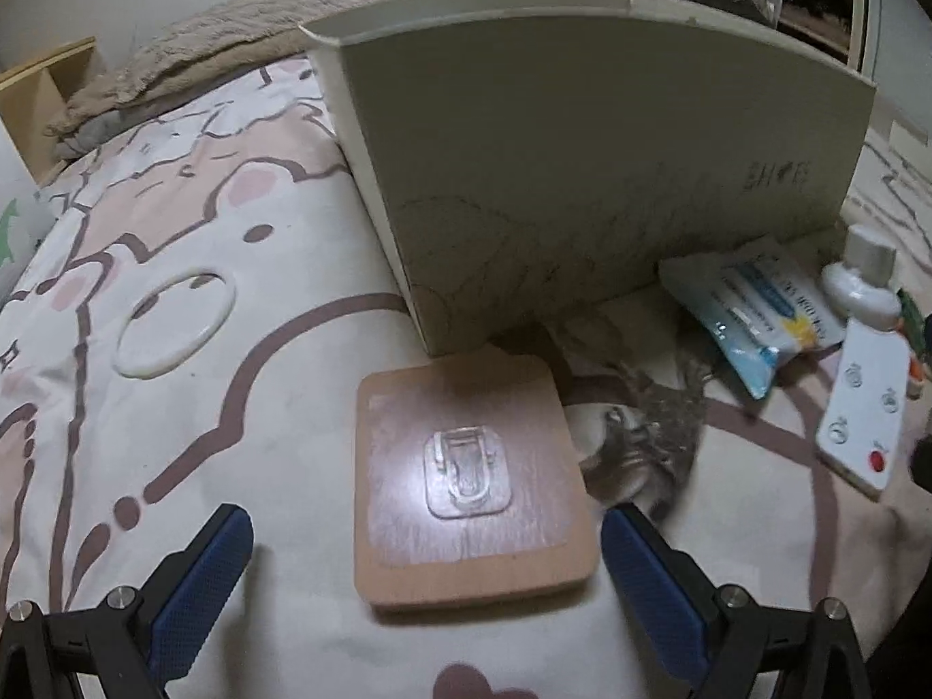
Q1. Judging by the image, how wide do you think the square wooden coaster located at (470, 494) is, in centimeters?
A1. 6.2cm.

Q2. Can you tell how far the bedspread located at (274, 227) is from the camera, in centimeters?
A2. 23.3cm.

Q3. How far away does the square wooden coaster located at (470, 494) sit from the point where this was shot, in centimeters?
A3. 10.7cm.

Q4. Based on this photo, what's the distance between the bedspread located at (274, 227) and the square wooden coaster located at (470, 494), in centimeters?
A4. 20.6cm.

